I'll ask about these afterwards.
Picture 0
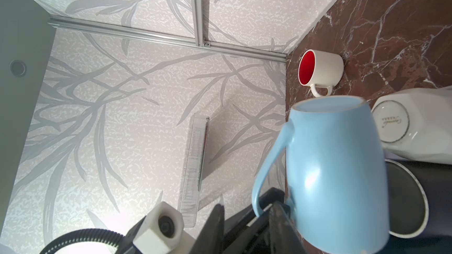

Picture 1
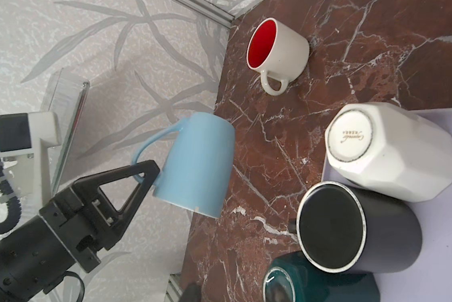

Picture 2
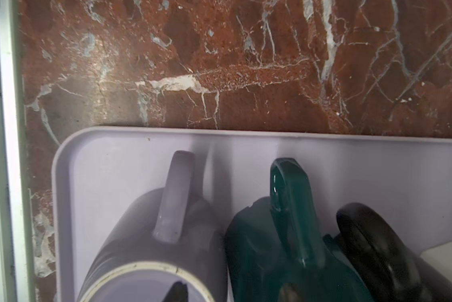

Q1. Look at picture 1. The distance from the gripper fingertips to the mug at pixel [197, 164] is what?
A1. That's about 20.6 cm.

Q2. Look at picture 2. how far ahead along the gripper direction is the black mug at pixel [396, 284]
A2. Close to 3.8 cm.

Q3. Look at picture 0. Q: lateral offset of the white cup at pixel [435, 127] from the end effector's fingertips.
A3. About 18.3 cm right.

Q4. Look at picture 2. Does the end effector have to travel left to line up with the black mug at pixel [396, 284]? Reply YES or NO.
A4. NO

